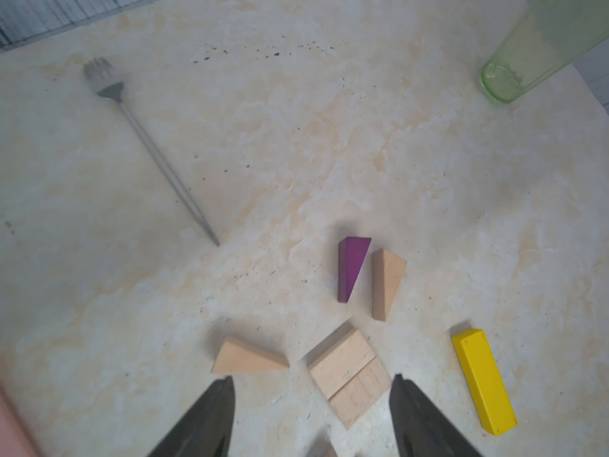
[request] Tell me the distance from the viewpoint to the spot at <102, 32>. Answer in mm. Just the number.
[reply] 266
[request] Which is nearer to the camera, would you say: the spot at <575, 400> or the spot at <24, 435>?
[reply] spot at <24, 435>
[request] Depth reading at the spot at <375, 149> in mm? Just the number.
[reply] 296
